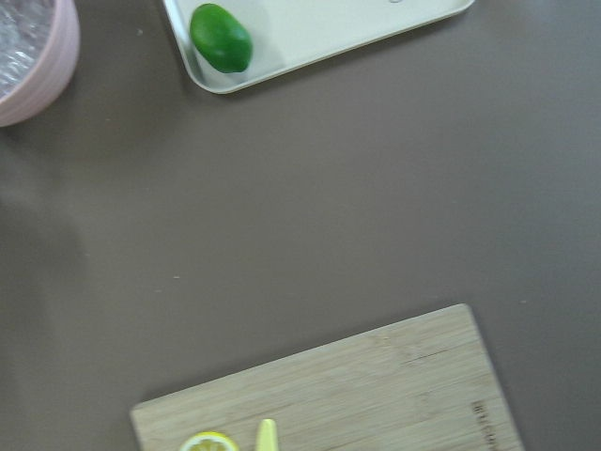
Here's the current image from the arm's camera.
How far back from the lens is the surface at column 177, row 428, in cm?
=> The depth of the surface at column 177, row 428 is 39.9 centimeters.
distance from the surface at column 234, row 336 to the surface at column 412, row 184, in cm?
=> In the real scene, the surface at column 234, row 336 and the surface at column 412, row 184 are separated by 22.8 centimeters, point to point.
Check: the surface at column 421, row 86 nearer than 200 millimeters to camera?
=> nope
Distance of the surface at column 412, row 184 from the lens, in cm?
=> The depth of the surface at column 412, row 184 is 42.9 centimeters.
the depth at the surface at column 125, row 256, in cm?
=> The distance from the camera to the surface at column 125, row 256 is 43.2 centimeters.
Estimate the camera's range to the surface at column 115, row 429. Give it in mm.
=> In camera coordinates, the surface at column 115, row 429 has a depth of 415 millimeters.
